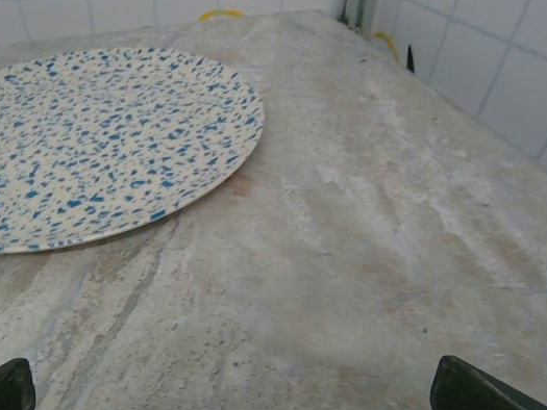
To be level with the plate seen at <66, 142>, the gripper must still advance 19.3 centimetres.
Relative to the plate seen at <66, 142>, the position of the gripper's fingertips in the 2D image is lower.
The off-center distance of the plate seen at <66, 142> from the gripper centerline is 10.8 centimetres left.
